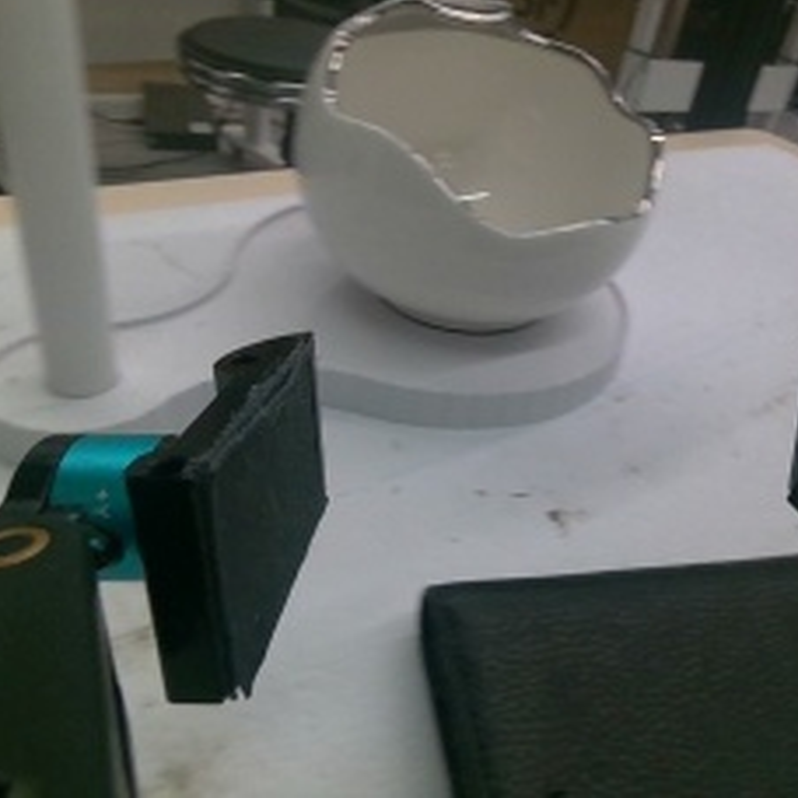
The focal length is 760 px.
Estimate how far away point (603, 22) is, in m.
2.64
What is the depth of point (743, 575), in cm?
21.1
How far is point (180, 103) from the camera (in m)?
2.21
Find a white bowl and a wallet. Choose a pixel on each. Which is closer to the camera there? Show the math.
White bowl: pixel (481, 162), depth ≈ 34.0 cm
Wallet: pixel (701, 680), depth ≈ 18.0 cm
Comparison: 18.0 < 34.0
Closer: wallet
